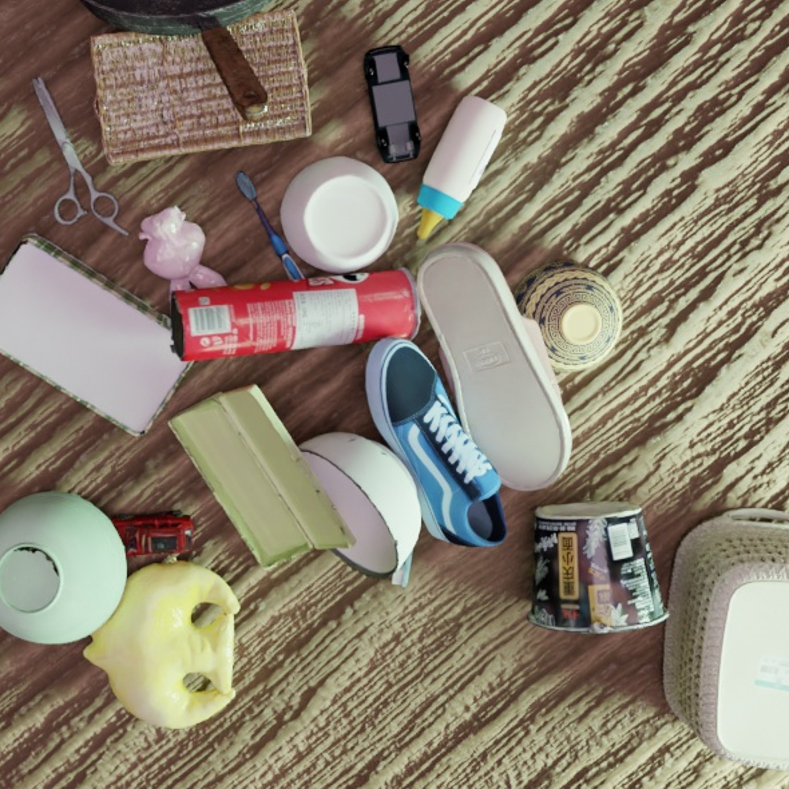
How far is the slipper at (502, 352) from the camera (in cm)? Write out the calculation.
Opposite edges: (447, 243), (538, 490)
Physical span parallel to the image plane: about 25.9 cm
Span in pixels = sqrt((538 - 447)^2 + (490 - 243)^2) = 263 px
Focal length: about 1230 px
Distance = focal length * physical span / span in pixels = 1230 * 25.9 / 263 = 121.1 cm
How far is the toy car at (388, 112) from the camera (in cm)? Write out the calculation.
Opposite edges: (384, 46), (399, 162)
Physical span parallel to the image plane: about 11.4 cm
Span in pixels = sqrt((399 - 384)^2 + (162 - 46)^2) = 117 px
Distance = focal length * physical span / span in pixels = 1230 * 11.4 / 117 = 119.8 cm
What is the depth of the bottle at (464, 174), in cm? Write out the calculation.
Opposite edges: (489, 102), (419, 239)
Physical span parallel to the image plane: about 15.1 cm
Span in pixels = sqrt((489 - 419)^2 + (239 - 102)^2) = 154 px
Distance = focal length * physical span / span in pixels = 1230 * 15.1 / 154 = 120.6 cm
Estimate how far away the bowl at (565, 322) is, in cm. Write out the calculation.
Opposite edges: (544, 266), (600, 363)
Physical span parallel to the image plane: about 11.2 cm
Span in pixels = sqrt((600 - 544)^2 + (363 - 266)^2) = 112 px
Distance = focal length * physical span / span in pixels = 1230 * 11.2 / 112 = 123.0 cm
